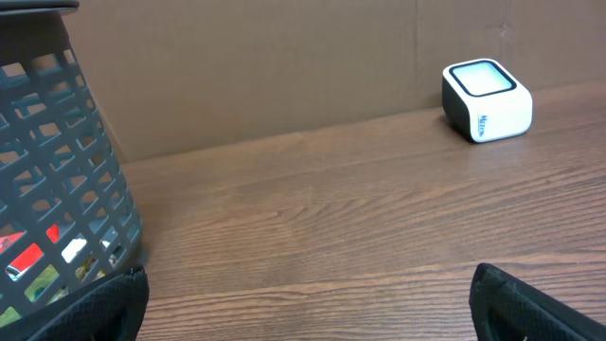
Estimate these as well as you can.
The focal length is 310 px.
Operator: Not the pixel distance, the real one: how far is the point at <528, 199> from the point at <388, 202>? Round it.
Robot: Approximately 6 inches
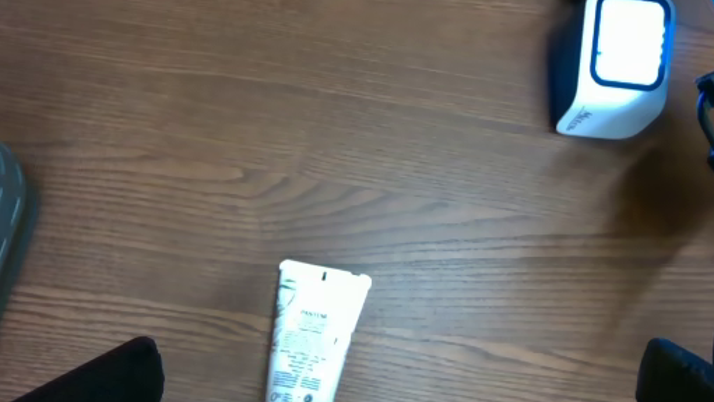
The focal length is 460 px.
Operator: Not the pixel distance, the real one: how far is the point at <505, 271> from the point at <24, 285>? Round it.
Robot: Approximately 16 inches
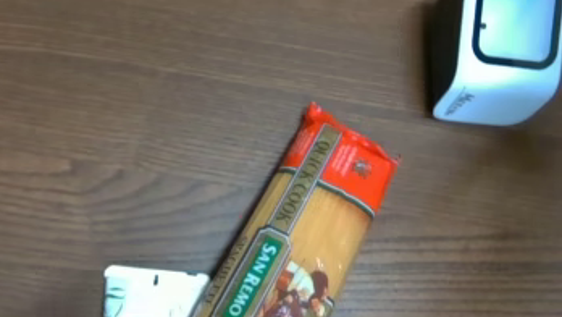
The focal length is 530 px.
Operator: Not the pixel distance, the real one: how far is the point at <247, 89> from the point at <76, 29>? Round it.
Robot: Approximately 6 inches
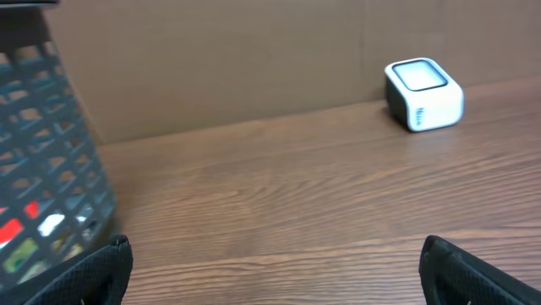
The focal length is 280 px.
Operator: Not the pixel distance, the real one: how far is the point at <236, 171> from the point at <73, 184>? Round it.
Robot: Approximately 9 inches
